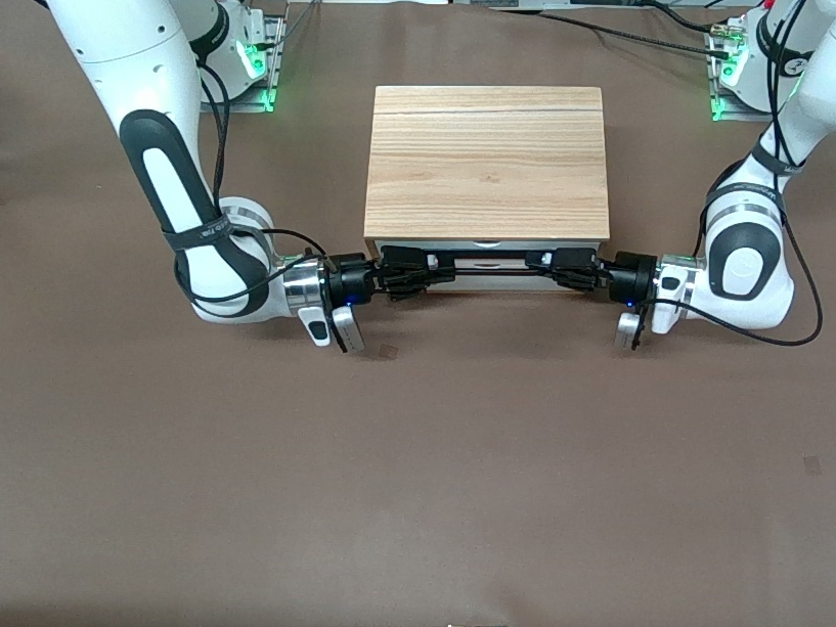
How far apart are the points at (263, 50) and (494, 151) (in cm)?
61.3
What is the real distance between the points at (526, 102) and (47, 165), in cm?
89.9
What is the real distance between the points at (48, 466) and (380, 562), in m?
0.547
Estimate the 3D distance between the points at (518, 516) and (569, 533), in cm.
8.2
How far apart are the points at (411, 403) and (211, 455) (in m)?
0.325
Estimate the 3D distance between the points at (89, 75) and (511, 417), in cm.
71.4
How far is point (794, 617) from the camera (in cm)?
97.8
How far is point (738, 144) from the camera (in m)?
1.233
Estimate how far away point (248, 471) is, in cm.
104.6
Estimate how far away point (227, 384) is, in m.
1.096
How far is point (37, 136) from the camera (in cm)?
125.0
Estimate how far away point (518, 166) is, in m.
0.976
